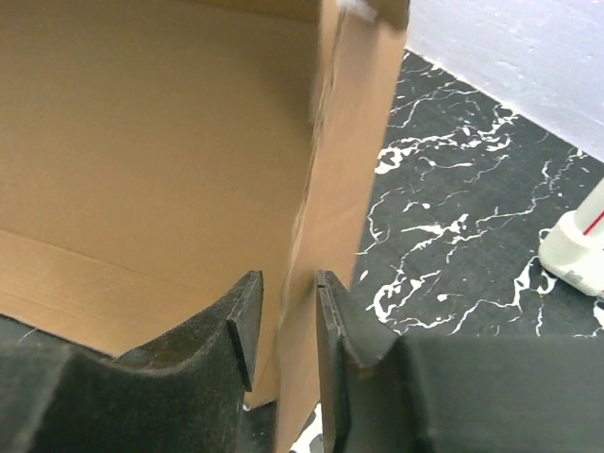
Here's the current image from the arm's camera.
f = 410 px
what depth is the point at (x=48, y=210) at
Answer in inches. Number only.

11.1

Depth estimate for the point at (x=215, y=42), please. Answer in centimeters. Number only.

18.4

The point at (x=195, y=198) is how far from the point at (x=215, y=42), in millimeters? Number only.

82

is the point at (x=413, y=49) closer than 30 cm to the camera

no

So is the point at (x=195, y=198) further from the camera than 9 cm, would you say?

yes

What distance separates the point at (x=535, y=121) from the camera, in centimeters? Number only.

44.5

